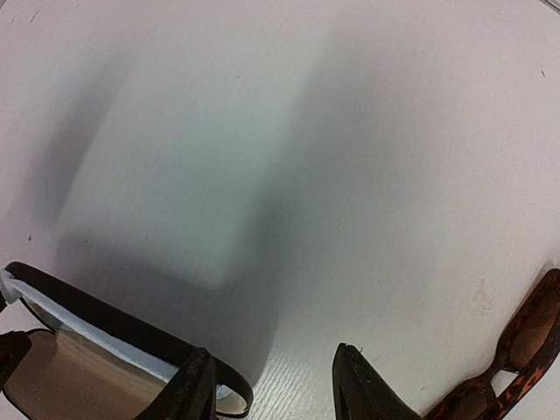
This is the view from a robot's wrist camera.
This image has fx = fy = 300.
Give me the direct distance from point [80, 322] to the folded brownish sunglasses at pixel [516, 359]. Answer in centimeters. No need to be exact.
~22 centimetres.

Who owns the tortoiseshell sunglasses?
I can't tell from the photo who owns them.

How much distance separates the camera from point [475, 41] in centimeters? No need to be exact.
~15 centimetres.

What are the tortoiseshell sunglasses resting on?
A pale, smooth surface

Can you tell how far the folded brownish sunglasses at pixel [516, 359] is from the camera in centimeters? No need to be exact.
~12 centimetres.

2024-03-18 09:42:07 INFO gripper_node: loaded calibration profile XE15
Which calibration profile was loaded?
The loaded calibration profile was XE15.

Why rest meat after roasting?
Resting lets the juices settle so less is lost when the meat is cut.

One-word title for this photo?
Eyewear

